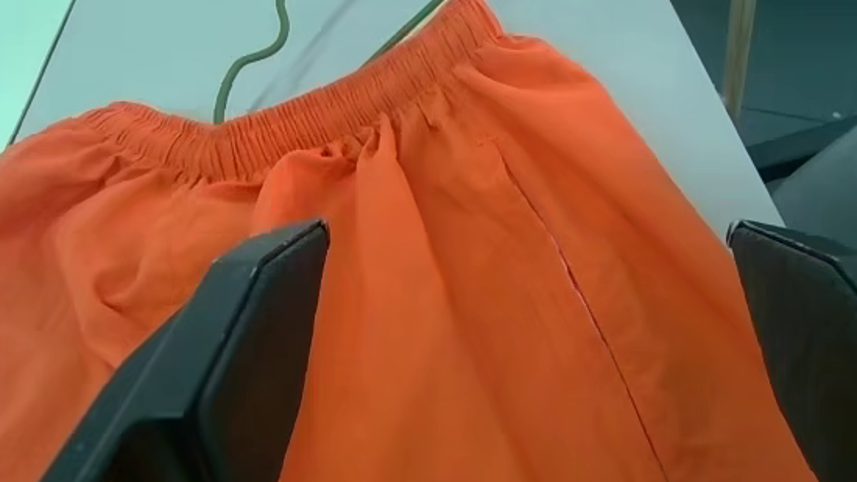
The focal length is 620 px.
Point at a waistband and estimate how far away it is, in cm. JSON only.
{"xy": [232, 150], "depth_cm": 28.1}
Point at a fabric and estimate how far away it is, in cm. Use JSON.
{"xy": [538, 373], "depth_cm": 19.6}
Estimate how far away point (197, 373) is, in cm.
6.2
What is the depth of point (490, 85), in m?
0.253
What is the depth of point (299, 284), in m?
0.087
